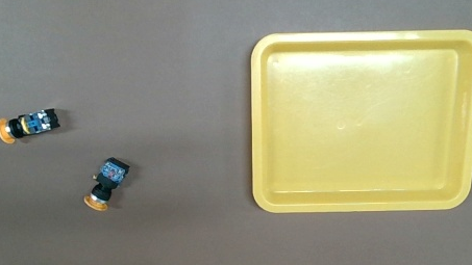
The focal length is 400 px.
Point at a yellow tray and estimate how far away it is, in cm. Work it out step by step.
Pixel: (367, 116)
Opposite edges: (367, 32), (371, 209)
Size in pixels = √((371 - 367)² + (209 - 32)²) = 177 px
Actual size ≈ 26.5 cm
Distance from the camera = focal length × actual size / size in pixels = 400 × 26.5 / 177 = 59.9 cm
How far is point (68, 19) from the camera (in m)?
0.59
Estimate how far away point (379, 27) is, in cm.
58.6
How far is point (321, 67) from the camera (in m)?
0.60
